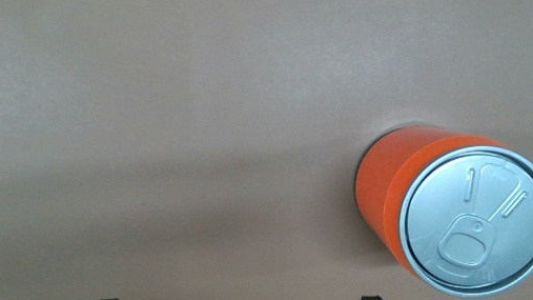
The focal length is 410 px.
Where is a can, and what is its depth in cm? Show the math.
Location: (456, 203)
Edges: (411, 271), (497, 141)
Apparent size = sqrt((497 - 411)**2 + (271 - 141)**2) = 156 px
Physical size ~ 16.5 cm
Distance = focal length * physical size / apparent size = 410 * 16.5 / 156 = 43.4 cm
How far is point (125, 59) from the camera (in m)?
0.616
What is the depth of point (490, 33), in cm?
59.6
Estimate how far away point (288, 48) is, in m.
0.607
